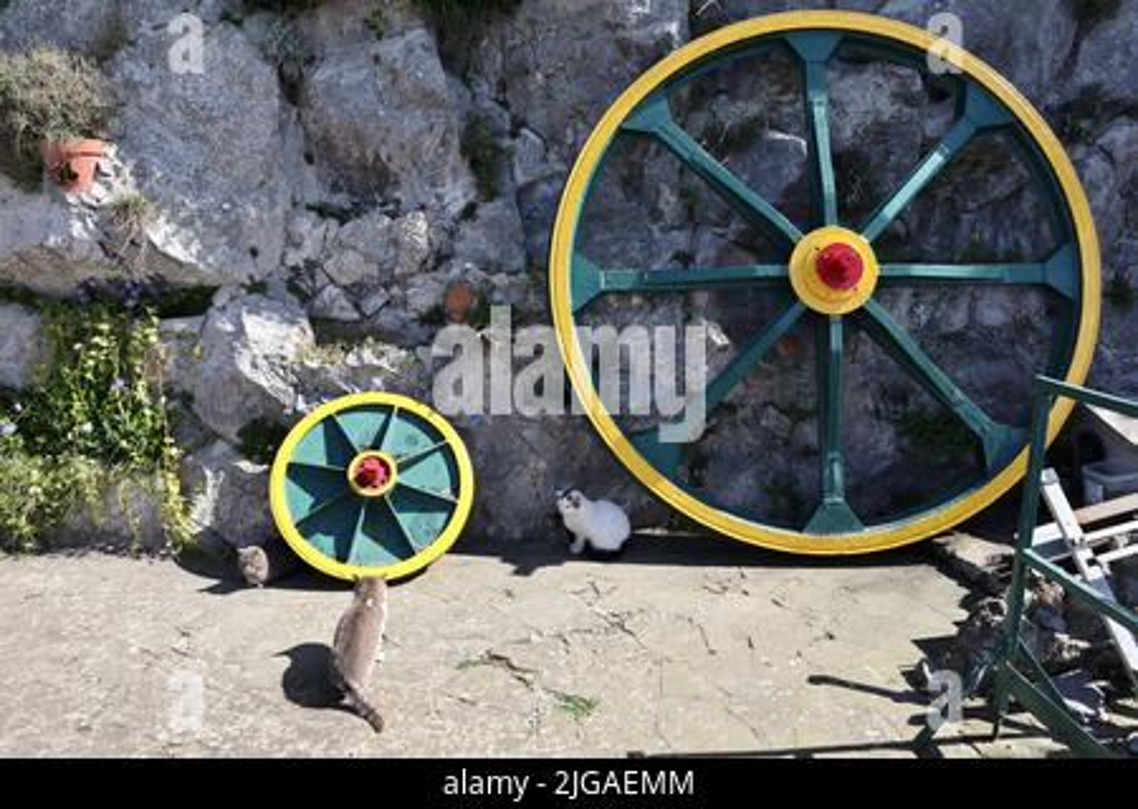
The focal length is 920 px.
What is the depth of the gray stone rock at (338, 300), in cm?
509.4
